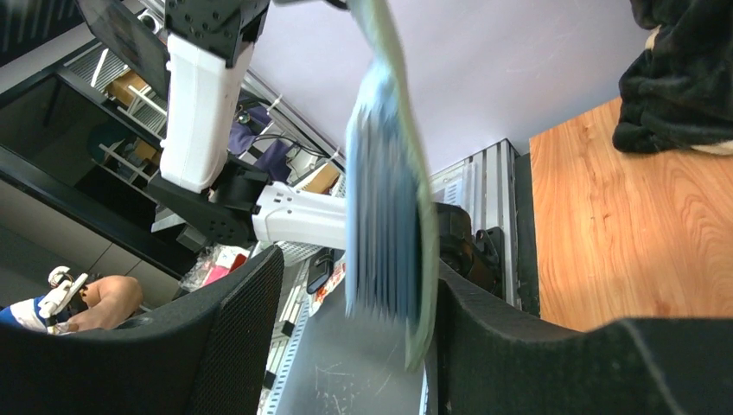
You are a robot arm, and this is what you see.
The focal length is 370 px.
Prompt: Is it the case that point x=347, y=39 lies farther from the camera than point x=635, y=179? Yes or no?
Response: Yes.

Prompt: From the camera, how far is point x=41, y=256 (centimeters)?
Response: 363.2

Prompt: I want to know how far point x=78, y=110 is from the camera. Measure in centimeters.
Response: 399.8

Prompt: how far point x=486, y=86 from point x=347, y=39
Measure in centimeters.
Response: 24.2

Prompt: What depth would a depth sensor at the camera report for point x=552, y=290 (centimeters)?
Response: 43.2

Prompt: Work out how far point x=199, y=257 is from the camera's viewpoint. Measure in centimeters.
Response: 416.0

